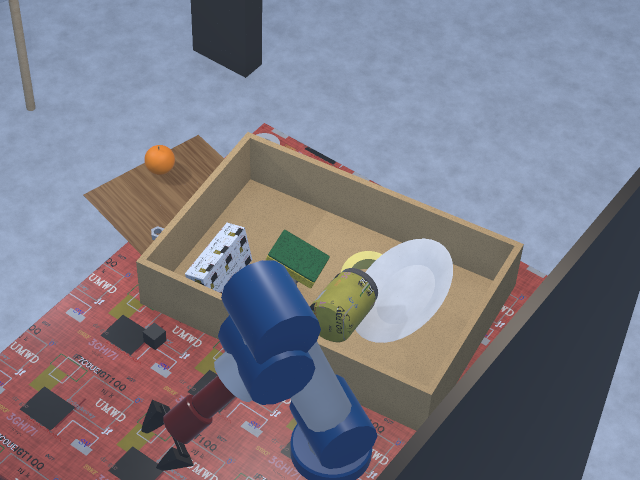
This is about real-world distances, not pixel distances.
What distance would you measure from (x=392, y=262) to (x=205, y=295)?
1.158ft

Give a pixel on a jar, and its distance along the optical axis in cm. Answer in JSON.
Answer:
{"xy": [344, 304], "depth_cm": 247.7}

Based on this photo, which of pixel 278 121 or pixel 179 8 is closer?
pixel 278 121

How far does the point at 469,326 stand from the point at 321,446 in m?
0.369

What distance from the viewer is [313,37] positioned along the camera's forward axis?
4.555 meters

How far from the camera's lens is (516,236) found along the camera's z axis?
399.6 cm

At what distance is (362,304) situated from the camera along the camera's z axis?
8.222ft

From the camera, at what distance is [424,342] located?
2.625 m

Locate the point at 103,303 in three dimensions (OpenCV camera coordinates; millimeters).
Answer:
(-409, 120, 2668)

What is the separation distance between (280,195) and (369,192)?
0.218m

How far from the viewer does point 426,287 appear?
2532 mm

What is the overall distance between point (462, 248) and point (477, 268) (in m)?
0.052

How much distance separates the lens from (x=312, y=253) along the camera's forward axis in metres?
2.668

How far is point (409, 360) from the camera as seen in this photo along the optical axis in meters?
2.596

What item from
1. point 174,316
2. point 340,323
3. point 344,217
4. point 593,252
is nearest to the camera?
point 593,252

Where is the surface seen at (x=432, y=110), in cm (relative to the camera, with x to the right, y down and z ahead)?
(34.6, -39.8, 433.9)

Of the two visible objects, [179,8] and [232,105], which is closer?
[232,105]

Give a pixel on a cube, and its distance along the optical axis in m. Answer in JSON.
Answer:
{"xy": [154, 336], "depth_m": 2.581}

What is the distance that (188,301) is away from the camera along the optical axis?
2.583 m
